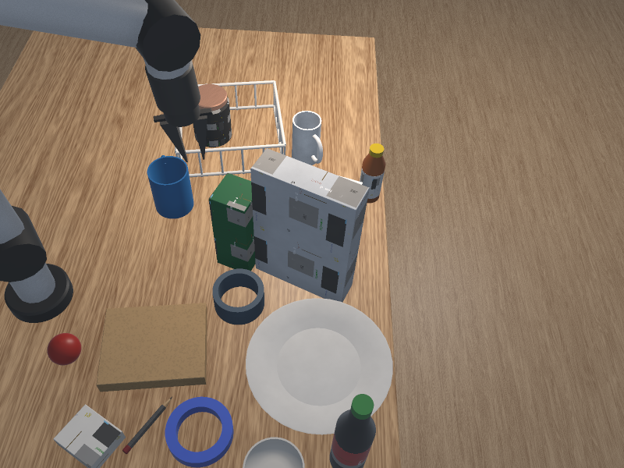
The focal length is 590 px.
Operator: How much distance separates the camera from the mug located at (171, 194)?
Robot: 1.22 meters
Operator: How much distance separates the camera from the spot at pixel (159, 147)?
Robot: 1.42 meters
Operator: How much distance separates the camera from the box located at (233, 222)?
Robot: 1.09 meters
Operator: How much distance separates the camera from the bottle located at (353, 434)?
Robot: 0.85 meters
